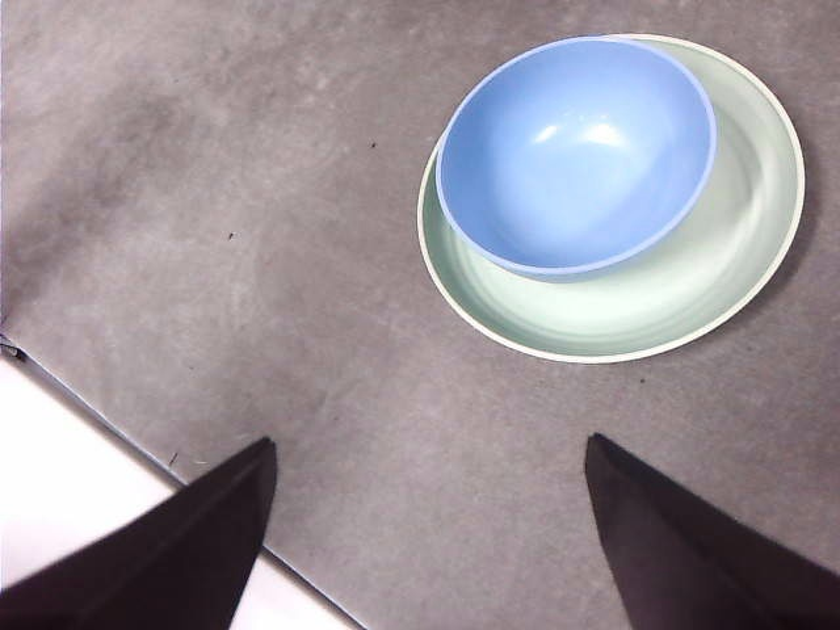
For the fingers to line up with the bowl seen at (578,150), the hand should shift 0.089 metres right.
Measured from the fingertips, the white floor strip seen at (79,474) is 0.367 metres away.
From the lens, the bowl seen at (578,150) is about 0.360 metres away.
